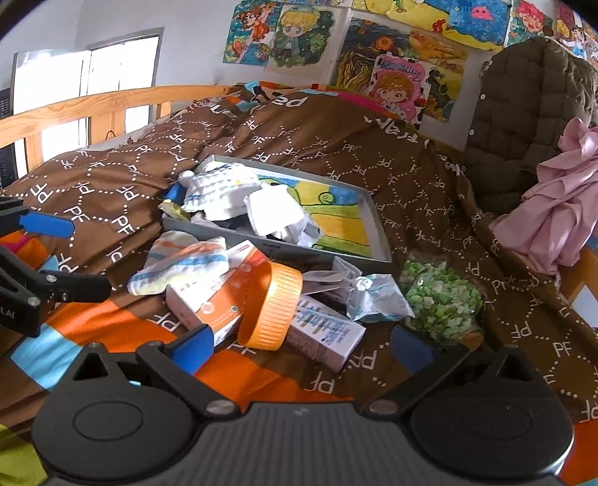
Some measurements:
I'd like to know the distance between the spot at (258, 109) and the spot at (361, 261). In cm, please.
56.3 cm
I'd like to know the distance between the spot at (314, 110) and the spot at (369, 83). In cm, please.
47.9 cm
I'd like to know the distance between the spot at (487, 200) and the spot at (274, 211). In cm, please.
64.4 cm
